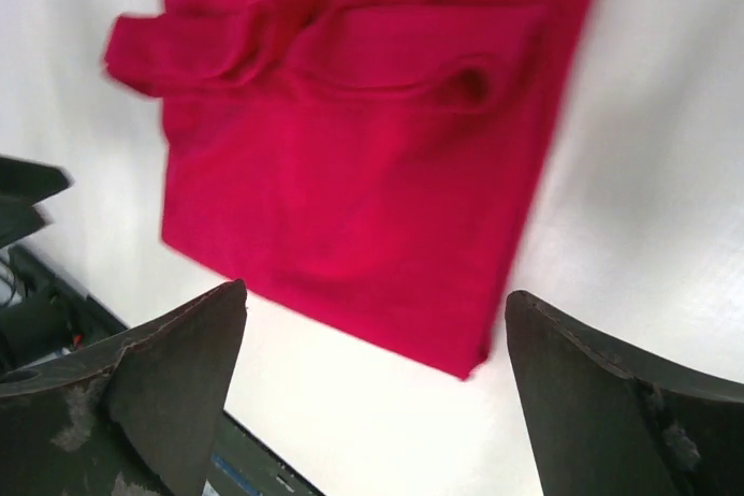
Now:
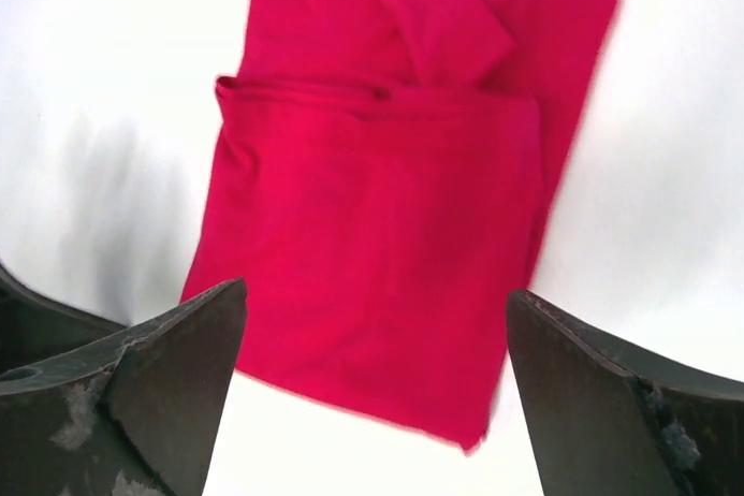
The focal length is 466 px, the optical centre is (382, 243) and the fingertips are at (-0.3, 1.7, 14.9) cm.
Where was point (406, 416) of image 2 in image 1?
[390, 343]
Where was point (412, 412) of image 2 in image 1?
[397, 340]
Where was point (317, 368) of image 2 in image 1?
[295, 282]
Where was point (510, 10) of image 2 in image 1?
out of view
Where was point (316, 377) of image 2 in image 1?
[294, 292]
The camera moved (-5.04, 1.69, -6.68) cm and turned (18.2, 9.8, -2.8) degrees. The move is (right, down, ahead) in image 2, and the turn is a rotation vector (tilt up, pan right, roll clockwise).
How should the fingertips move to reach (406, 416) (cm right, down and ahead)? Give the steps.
Match in image 1: (390, 343)
Lens distortion: small
Corrected for the turn = (390, 343) rotated by (-18.2, -9.8, 2.8) degrees = (295, 517)
Parallax in x = 295 − 406 = -111 px
Pixels from centre = 295 − 382 = -87 px
Depth = (focal length × move right − pixels from centre × move ahead) ÷ parallax = (466 × (-5.04) − (-87) × (-6.68)) ÷ (-111) = (-2348.64 − 581.16) ÷ (-111) = -2929.8 ÷ (-111) = 26.4 cm
Right of the camera = (x − centre x) × depth ÷ focal length = (406 − 382) × 26.4 ÷ 466 = 1.4 cm
Down from the camera = (y − centre y) × depth ÷ focal length = (416 − 243) × 26.4 ÷ 466 = 9.8 cm
Offset = (right, down, depth) − fingertips = (1.4, 9.8, 26.4) − (-0.3, 1.7, 14.9) = (1.7, 8.1, 11.5) cm
Between the fingers? no
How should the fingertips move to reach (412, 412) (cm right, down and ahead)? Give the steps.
Match in image 1: (397, 340)
Lens distortion: small
Corrected for the turn = (397, 340) rotated by (-18.2, -9.8, 2.8) degrees = (303, 513)
Parallax in x = 303 − 412 = -109 px
Pixels from centre = 303 − 382 = -79 px
Depth = (focal length × move right − pixels from centre × move ahead) ÷ parallax = (466 × (-5.04) − (-79) × (-6.68)) ÷ (-109) = (-2348.64 − 527.72) ÷ (-109) = -2876.36 ÷ (-109) = 26.4 cm
Right of the camera = (x − centre x) × depth ÷ focal length = (412 − 382) × 26.4 ÷ 466 = 1.7 cm
Down from the camera = (y − centre y) × depth ÷ focal length = (412 − 243) × 26.4 ÷ 466 = 9.6 cm
Offset = (right, down, depth) − fingertips = (1.7, 9.6, 26.4) − (-0.3, 1.7, 14.9) = (2.0, 7.9, 11.5) cm
Between the fingers? no
